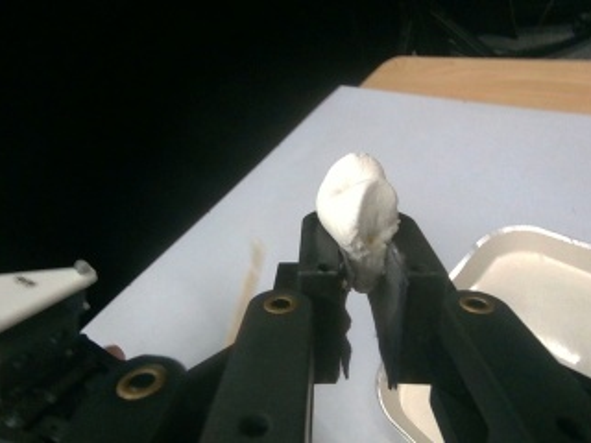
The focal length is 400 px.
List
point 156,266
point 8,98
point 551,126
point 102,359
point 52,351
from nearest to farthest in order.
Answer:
point 52,351 < point 102,359 < point 551,126 < point 156,266 < point 8,98

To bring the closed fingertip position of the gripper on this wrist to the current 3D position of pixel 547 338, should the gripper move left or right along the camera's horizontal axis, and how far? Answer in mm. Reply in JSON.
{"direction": "right", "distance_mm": 129}

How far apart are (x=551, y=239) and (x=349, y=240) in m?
0.210

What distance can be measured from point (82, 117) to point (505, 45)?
1.348m

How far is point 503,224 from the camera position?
0.927 ft

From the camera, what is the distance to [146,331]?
414mm

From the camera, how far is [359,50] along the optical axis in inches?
44.25

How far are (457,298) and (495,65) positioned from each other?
1.518 feet

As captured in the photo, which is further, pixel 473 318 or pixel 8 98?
pixel 8 98

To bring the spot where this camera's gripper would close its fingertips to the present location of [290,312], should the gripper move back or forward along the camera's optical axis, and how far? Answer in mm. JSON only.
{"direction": "back", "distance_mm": 43}

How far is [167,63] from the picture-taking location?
2.941 ft

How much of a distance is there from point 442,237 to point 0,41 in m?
0.887

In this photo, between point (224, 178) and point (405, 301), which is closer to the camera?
point (405, 301)

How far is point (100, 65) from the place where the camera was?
0.846 metres

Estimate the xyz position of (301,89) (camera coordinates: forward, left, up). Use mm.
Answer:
(1063, -18, 350)

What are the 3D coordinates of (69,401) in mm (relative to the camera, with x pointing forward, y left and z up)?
(206, 113, -90)

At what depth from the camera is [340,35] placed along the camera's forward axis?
1.080 m

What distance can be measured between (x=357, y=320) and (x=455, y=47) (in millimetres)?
1377

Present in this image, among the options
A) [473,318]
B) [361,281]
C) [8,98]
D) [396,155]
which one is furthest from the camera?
[8,98]

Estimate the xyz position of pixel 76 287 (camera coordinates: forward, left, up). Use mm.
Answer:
(202, 107, -32)

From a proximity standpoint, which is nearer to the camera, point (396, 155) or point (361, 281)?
point (361, 281)

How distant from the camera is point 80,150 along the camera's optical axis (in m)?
0.879

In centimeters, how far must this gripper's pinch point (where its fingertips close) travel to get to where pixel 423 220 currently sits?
23.0

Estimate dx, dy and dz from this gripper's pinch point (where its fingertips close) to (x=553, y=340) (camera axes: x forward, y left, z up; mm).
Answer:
(105, -130, -61)

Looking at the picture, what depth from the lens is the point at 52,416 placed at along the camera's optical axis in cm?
19.7

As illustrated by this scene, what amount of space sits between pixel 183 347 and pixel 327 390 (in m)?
0.158

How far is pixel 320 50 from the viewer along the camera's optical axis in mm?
1059
